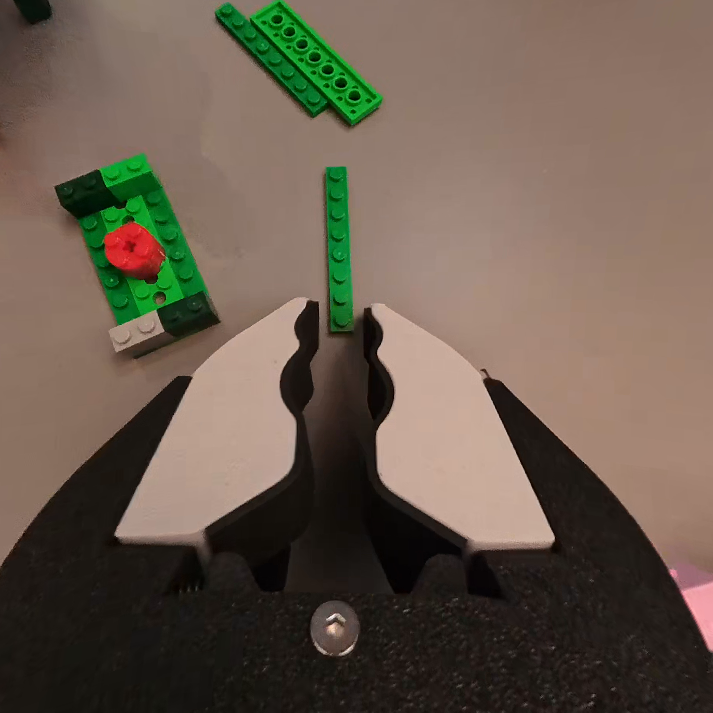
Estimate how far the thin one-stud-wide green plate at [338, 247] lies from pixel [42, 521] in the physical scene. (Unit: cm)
11.4 cm

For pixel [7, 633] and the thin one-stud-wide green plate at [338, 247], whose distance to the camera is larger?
the thin one-stud-wide green plate at [338, 247]

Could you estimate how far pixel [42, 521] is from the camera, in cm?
6.4 cm

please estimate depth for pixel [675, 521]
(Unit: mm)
142 mm

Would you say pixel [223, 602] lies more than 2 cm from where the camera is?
yes

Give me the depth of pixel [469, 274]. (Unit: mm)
154 mm

